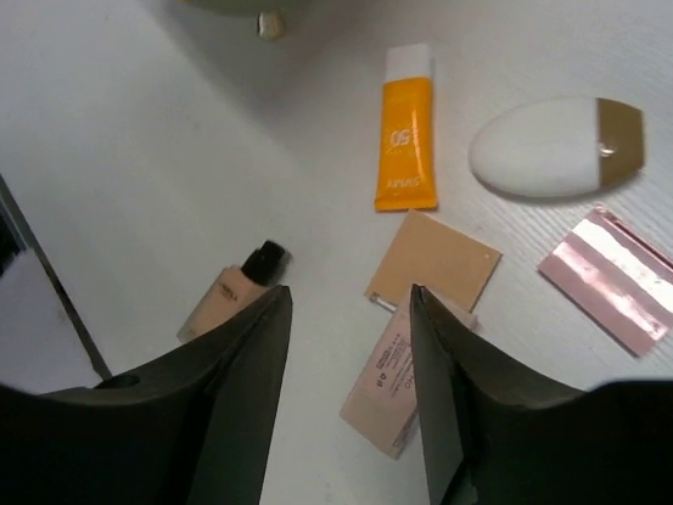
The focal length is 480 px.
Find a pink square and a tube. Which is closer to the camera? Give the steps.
Pink square: pixel (626, 285), depth ~ 26.4 cm
Tube: pixel (407, 175), depth ~ 32.2 cm
Comparison: 26.4 < 32.2
Answer: pink square
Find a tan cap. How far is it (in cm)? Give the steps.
Pixel: (622, 152)
Edge pixels: (619, 102), (623, 179)
Apparent size = sqrt((623 - 619)**2 + (179 - 102)**2) = 77 px
Actual size ~ 4.5 cm
Distance from the camera = focal length * actual size / apparent size = 480 * 4.5 / 77 = 28.1 cm
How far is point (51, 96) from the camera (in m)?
0.513
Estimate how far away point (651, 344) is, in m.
0.255
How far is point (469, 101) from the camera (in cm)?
32.8
